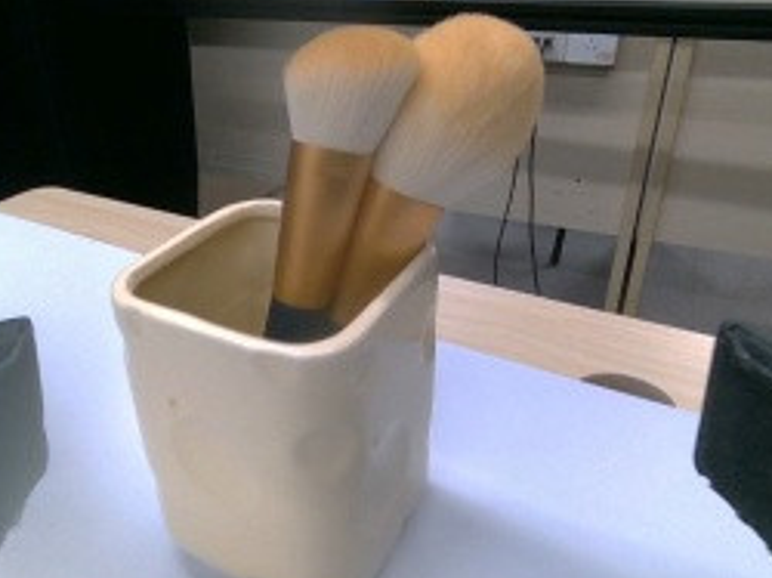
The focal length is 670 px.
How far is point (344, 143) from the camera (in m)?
0.178
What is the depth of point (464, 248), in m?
1.759
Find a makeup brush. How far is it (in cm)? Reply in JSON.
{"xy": [350, 69], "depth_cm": 16.8}
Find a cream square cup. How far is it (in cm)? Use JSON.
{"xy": [282, 425], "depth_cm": 17.5}
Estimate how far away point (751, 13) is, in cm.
79.3
